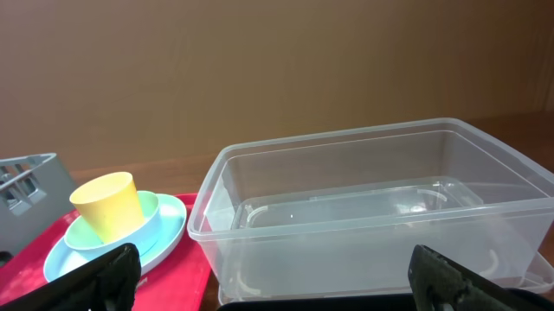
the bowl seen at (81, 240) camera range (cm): 35
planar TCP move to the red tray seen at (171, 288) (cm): left: 12; down: 19
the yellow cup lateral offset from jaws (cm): left: 20
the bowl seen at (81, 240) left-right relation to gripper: left
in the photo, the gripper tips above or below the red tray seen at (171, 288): above
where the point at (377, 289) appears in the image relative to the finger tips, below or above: below
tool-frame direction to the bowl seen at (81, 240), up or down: down
